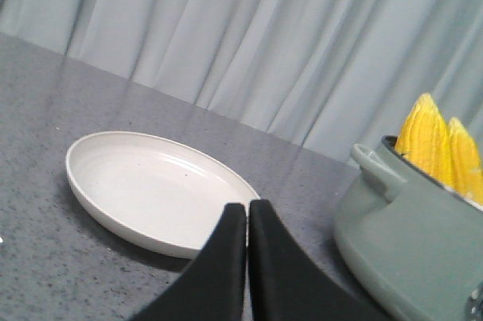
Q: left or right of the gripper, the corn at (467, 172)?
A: Right.
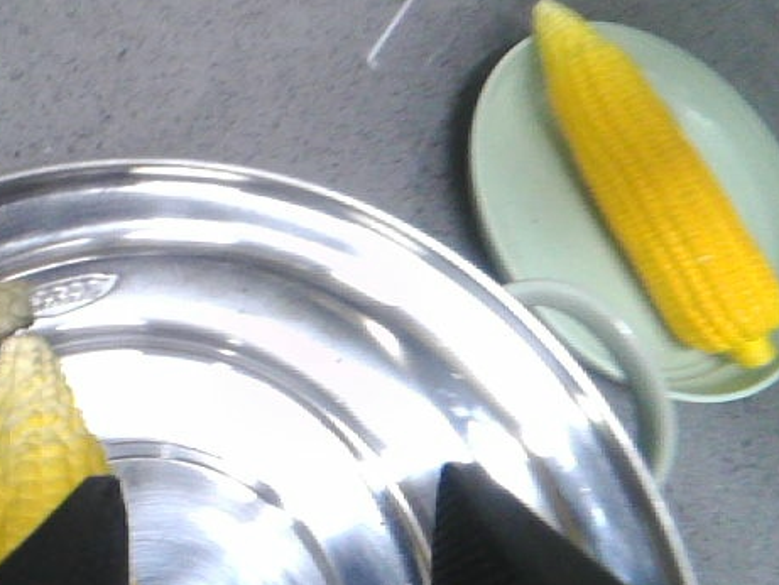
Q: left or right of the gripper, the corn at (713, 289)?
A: Right.
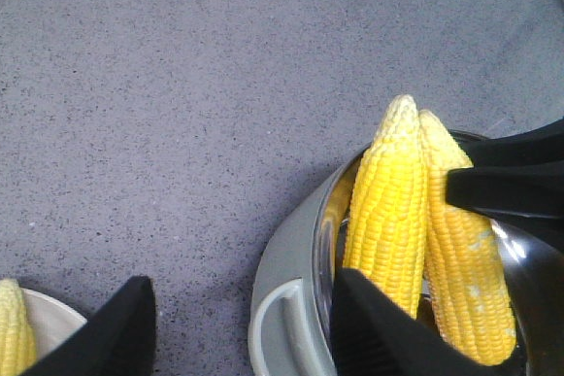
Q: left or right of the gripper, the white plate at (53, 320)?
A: Left.
